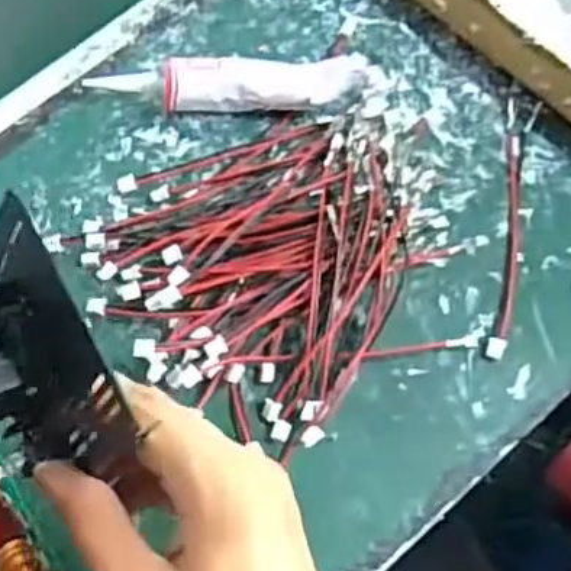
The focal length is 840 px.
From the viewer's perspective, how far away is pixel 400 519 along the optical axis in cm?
36.4

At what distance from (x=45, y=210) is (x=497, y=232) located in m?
0.22

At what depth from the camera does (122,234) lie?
387mm

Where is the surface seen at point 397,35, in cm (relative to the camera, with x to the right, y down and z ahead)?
(5.7, -13.1, 46.1)

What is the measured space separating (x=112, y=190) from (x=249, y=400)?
0.12 meters

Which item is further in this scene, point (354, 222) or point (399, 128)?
point (399, 128)

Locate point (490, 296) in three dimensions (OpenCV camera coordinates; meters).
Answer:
(0.092, 0.005, 0.407)

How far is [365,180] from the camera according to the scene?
398mm

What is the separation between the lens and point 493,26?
0.44 m

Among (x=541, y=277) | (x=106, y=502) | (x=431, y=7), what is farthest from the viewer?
(x=431, y=7)

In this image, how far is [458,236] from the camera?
41.4cm

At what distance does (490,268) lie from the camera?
41.3cm

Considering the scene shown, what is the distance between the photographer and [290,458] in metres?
0.36

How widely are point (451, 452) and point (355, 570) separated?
2.58 inches

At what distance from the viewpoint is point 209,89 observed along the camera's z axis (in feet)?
1.35

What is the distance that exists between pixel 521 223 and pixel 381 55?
11.3 centimetres

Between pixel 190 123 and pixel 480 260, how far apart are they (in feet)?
0.51

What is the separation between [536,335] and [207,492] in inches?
8.15

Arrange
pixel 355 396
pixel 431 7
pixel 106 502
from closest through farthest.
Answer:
pixel 106 502
pixel 355 396
pixel 431 7

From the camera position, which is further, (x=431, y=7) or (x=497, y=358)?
(x=431, y=7)

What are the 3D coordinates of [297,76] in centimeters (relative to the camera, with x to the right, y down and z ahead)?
(0.5, -10.2, 42.0)

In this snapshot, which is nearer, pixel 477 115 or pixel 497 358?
pixel 497 358

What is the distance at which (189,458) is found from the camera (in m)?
0.26
